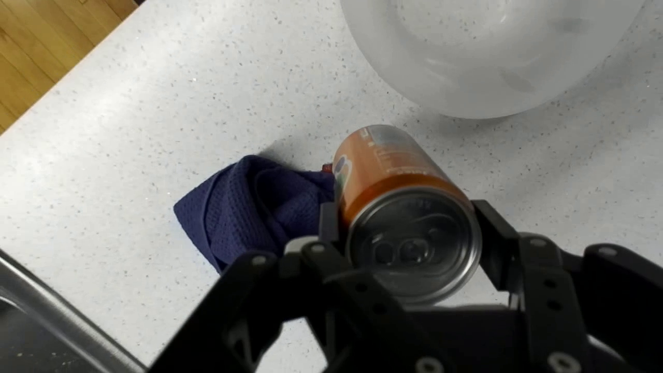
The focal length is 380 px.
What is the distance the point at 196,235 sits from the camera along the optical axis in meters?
0.355

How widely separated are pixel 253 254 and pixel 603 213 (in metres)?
0.397

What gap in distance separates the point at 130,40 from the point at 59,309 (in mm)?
284

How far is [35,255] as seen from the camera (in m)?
0.374

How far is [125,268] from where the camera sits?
38.3 centimetres

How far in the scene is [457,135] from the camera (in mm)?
352

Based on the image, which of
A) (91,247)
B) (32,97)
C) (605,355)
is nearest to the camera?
(605,355)

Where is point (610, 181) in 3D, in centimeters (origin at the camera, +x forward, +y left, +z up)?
(37.2, -26.9, 0.7)

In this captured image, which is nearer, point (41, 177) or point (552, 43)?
point (552, 43)

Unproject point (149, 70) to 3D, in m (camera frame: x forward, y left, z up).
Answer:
(0.322, 0.156, 0.099)

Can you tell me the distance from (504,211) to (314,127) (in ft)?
0.676

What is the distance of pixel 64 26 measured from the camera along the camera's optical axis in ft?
3.546

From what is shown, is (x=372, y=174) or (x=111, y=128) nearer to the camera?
(x=372, y=174)

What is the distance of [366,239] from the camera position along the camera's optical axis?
0.467ft

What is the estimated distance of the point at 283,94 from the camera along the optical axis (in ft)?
1.092

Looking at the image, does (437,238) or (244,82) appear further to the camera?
(244,82)

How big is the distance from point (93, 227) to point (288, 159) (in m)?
0.201

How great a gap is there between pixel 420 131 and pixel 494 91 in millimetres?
74

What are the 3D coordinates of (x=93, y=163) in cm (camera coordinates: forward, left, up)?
(34.6, 21.9, 2.2)

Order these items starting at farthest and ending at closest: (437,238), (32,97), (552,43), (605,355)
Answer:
(32,97) > (552,43) > (437,238) > (605,355)

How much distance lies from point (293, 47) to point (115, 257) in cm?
27.0

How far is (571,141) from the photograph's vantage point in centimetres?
35.7

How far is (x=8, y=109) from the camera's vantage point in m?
1.148
